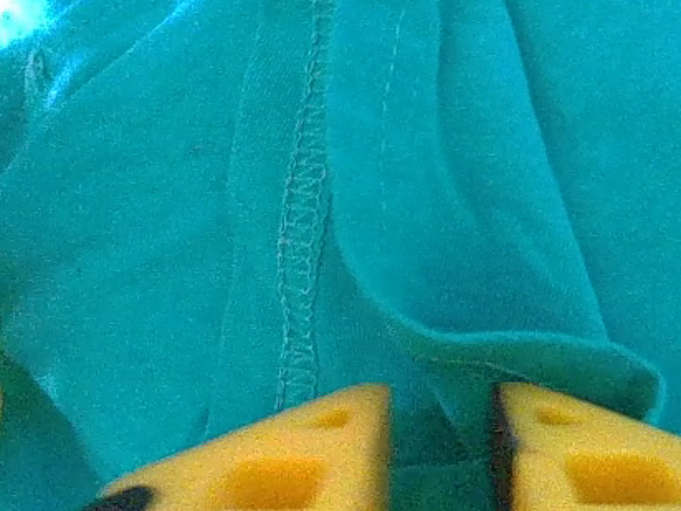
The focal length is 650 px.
Measured at the fingertips, my distance to the cloth seen at (463,83) is 2.0 inches.
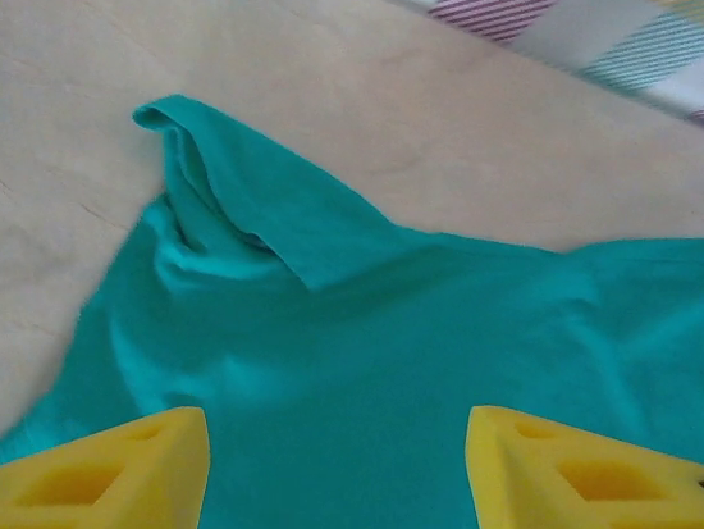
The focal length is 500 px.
Measured at the fingertips, my distance to the teal cloth seen at (336,337) is 7.9 inches.
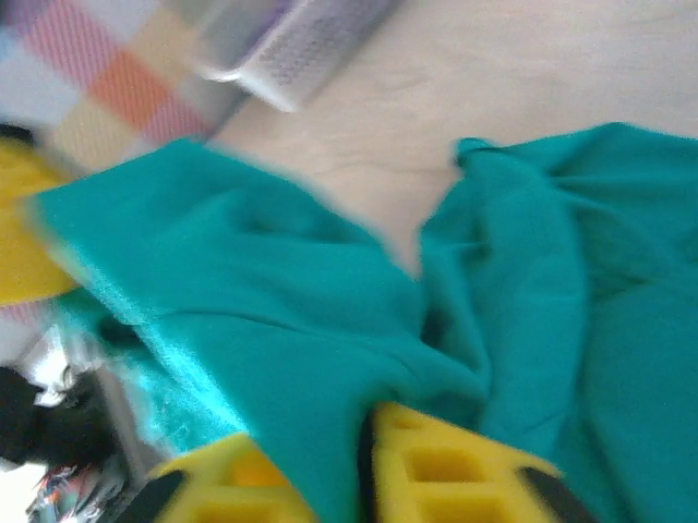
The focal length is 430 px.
Measured at the fingertips, my distance to the cloth seen at (543,335) is 7.4 inches.
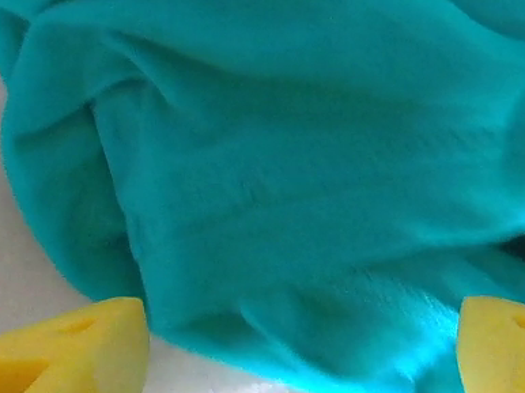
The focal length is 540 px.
Measured at the fingertips, my distance to the teal cloth seen at (377,60) is 2.0 inches.
